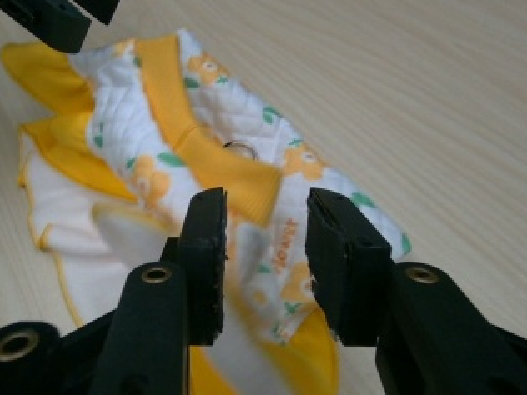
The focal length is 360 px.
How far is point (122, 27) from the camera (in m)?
0.325
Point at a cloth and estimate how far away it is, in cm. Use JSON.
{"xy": [150, 105], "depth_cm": 17.4}
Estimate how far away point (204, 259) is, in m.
0.069
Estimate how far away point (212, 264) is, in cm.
7.0
